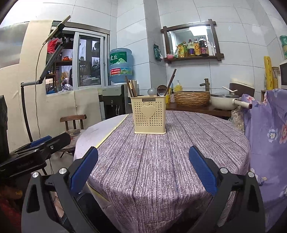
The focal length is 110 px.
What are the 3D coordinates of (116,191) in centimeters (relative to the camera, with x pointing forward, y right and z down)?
(18.7, -5.4, 15.0)

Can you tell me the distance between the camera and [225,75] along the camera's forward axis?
98.7cm

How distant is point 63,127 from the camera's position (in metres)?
0.88

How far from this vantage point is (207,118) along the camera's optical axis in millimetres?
616

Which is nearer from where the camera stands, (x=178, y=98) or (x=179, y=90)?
(x=178, y=98)

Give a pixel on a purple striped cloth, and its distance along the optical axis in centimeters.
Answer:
(170, 152), 31.5 centimeters

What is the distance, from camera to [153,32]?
3.637 ft

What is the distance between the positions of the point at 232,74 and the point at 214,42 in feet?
1.40

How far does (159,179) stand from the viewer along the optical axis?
21.3 cm

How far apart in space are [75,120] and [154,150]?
0.88 metres

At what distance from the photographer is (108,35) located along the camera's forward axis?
1.16m

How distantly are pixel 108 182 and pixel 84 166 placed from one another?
163 mm

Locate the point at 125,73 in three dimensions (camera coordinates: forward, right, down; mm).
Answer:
(1102, -183, -441)

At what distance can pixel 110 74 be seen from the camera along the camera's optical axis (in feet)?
3.67

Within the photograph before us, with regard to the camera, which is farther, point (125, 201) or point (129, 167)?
point (129, 167)

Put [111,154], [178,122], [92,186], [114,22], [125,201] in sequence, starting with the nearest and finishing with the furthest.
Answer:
[125,201]
[92,186]
[111,154]
[178,122]
[114,22]

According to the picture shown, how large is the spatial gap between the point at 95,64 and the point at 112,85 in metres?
0.41

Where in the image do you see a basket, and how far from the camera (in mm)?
(191, 98), 916 mm

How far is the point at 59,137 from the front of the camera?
0.396 feet
